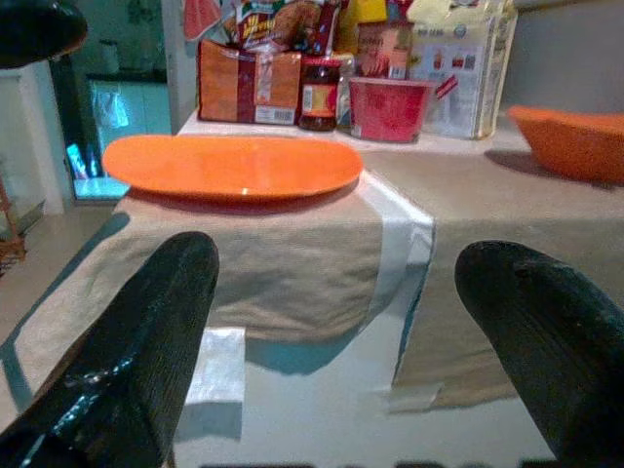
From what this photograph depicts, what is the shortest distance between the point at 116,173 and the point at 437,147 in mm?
413

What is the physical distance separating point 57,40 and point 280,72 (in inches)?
19.53

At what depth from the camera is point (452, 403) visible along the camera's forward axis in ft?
1.253

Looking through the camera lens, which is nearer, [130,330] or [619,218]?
[130,330]

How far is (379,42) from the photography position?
1.815ft

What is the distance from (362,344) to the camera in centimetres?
33.8

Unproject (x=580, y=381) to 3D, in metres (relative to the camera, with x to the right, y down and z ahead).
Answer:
(0.043, 0.025, 0.063)

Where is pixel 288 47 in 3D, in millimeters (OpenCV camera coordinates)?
(-37, -285, 615)

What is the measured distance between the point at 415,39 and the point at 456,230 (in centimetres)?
45.2

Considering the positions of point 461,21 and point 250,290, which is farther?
point 461,21

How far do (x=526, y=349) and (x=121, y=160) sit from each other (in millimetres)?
335

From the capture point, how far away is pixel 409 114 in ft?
1.762

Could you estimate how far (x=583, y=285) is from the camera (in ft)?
0.229

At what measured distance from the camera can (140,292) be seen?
0.070m

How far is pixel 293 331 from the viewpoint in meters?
0.292

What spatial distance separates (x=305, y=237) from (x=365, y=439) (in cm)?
24.5

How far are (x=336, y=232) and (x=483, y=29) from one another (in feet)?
1.523

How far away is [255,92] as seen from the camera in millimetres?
622

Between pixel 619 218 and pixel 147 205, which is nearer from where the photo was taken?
pixel 147 205

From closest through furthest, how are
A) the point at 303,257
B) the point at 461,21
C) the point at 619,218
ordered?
the point at 303,257 → the point at 619,218 → the point at 461,21

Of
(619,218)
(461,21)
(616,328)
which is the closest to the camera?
(616,328)

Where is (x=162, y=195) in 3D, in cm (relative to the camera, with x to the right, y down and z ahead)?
(-10.8, -2.4, 28.3)

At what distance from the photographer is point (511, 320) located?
0.080m
